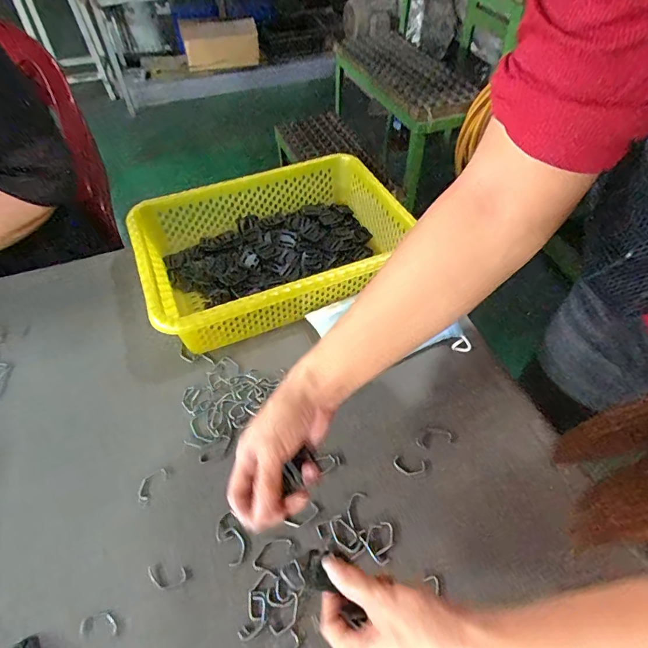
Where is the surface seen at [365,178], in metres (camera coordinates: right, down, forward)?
(0.063, -0.224, 0.661)

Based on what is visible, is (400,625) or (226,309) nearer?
(400,625)

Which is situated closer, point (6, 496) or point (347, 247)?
point (6, 496)

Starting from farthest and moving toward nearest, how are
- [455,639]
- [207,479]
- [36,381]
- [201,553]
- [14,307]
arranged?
[14,307]
[36,381]
[207,479]
[201,553]
[455,639]

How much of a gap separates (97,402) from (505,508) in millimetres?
447

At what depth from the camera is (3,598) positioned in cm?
37.8

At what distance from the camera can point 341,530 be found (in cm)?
40.8

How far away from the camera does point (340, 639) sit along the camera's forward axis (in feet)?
0.986

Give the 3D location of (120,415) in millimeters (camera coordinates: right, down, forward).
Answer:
(-228, 102, 481)

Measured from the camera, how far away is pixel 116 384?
0.511 meters

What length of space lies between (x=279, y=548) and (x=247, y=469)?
0.100 meters

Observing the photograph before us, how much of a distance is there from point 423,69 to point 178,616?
7.121 feet

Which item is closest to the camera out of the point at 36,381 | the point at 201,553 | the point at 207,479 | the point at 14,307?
the point at 201,553

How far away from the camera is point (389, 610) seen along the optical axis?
11.10 inches

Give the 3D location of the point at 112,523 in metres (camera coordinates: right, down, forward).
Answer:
(-0.204, 0.193, 0.415)

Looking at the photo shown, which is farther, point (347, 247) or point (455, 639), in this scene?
point (347, 247)

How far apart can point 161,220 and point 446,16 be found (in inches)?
77.29

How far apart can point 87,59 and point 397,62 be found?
1552 mm

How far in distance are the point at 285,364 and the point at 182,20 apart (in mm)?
2544

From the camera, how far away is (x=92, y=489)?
1.408 feet

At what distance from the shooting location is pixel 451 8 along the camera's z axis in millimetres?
1934

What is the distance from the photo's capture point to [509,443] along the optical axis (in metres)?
0.455

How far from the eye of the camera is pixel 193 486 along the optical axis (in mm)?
441
